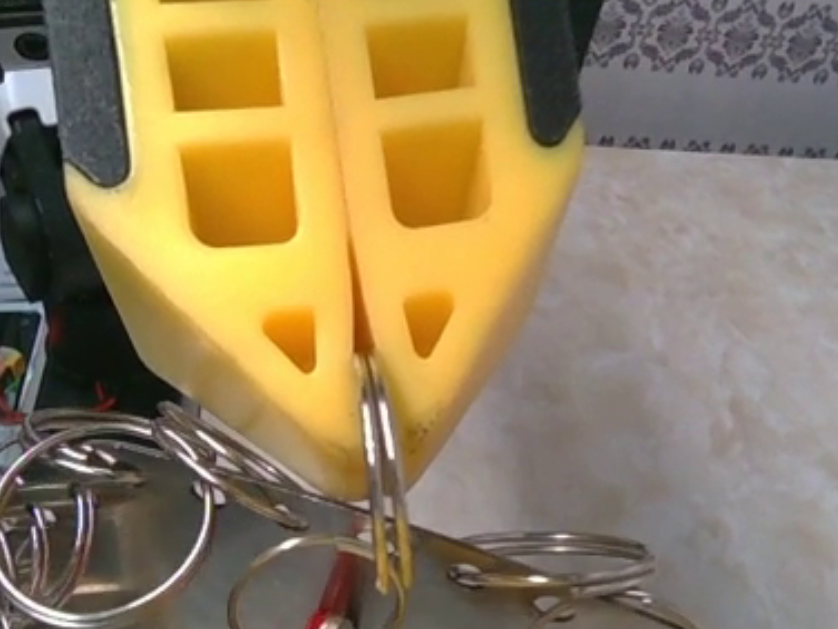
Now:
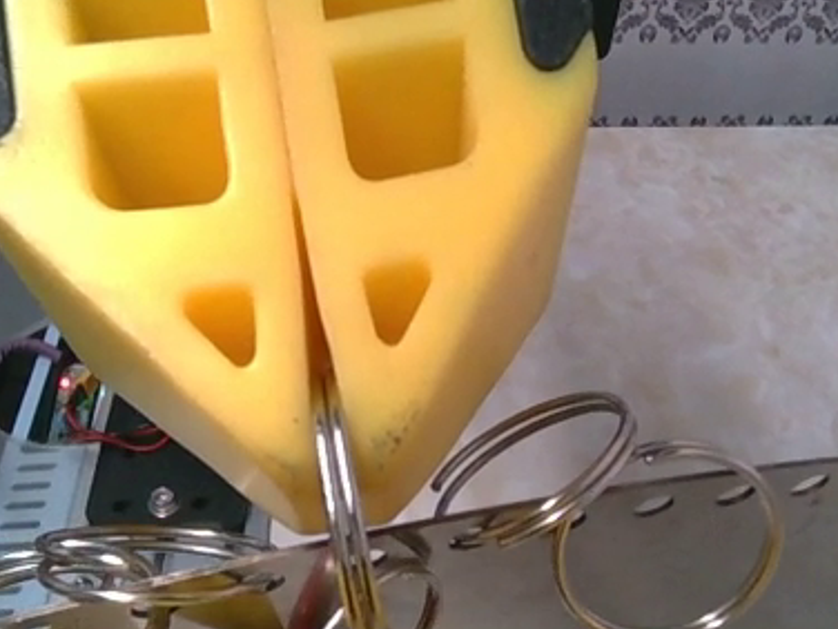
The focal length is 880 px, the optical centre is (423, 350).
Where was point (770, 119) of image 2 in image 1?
[672, 143]
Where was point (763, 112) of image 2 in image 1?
[666, 136]
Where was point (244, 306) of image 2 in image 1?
moved
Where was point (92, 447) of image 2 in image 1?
[17, 428]
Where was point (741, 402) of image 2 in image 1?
[631, 406]
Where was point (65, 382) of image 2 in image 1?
out of view
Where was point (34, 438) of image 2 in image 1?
out of view
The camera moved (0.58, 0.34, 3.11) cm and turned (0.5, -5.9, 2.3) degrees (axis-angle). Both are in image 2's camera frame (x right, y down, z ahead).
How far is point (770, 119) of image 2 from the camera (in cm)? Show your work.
Match in image 1: (672, 143)
Lens distortion: small
Without the rotation = (672, 143) rotated by (-0.5, 5.9, -2.3) degrees = (764, 132)
Shift in y = 132 - 119 = 13 px
Pixels from centre = 132 - 350 = -218 px
Depth = (focal length × move down - pixels from centre × move ahead) / shift = (880 × 0.34 - (-218) × 3.11) / 13 = (299.2 - (-677.98)) / 13 = 977.18 / 13 = 75.2 cm
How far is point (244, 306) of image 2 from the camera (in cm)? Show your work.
Match in image 1: it moved, so can't triangulate
Depth by eye ≈ 6.5 cm
